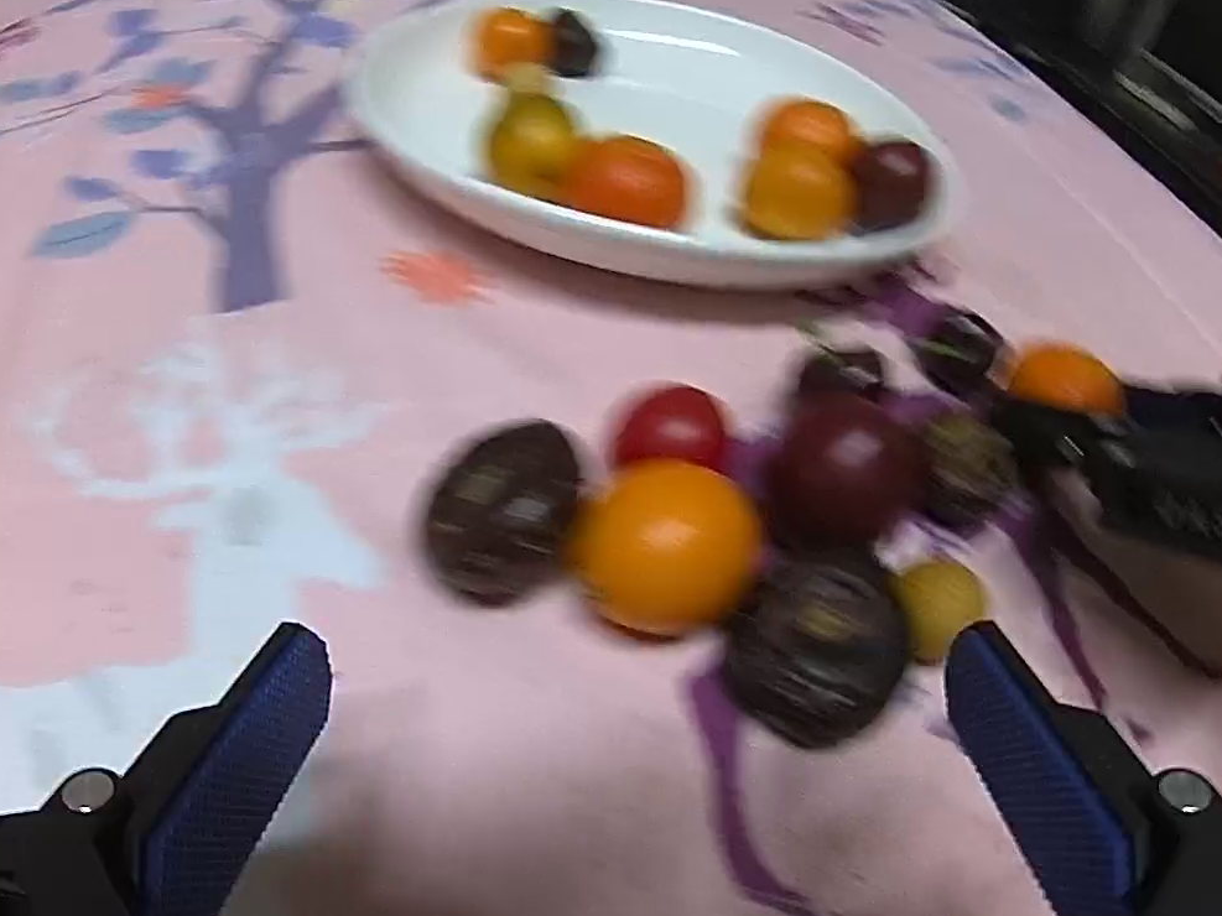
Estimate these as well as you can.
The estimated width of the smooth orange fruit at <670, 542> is 4 centimeters.
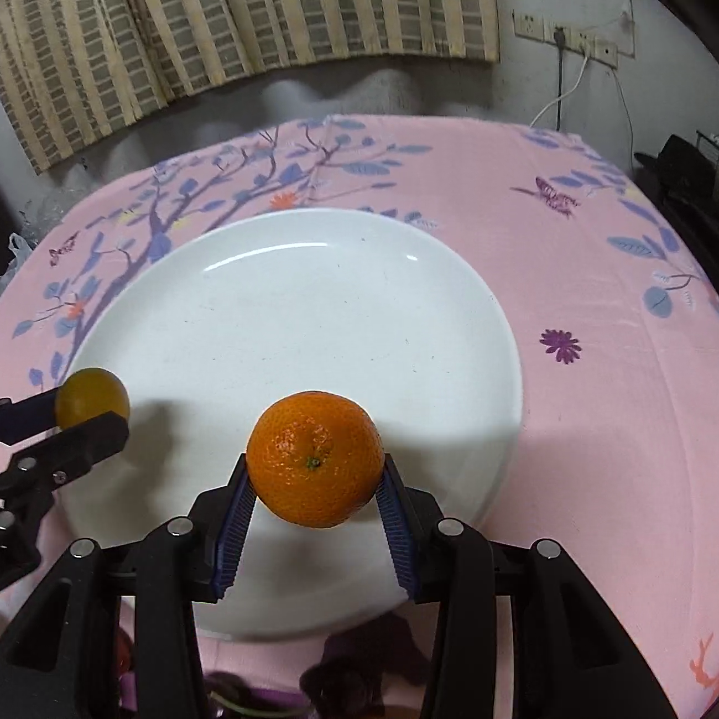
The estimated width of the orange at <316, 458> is 4 centimeters.
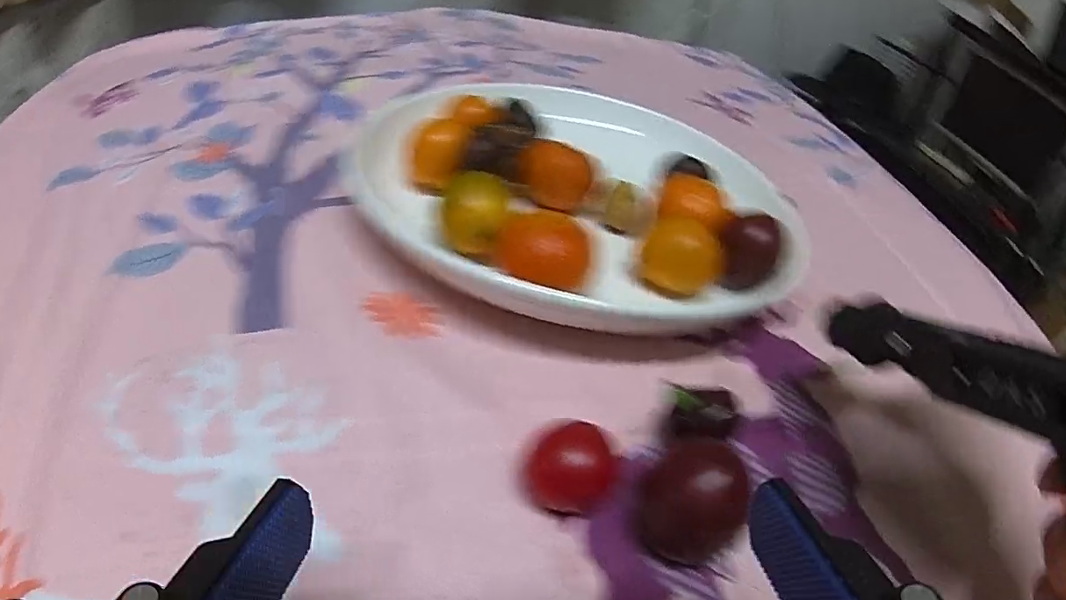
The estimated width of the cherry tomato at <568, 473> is 3 centimeters.
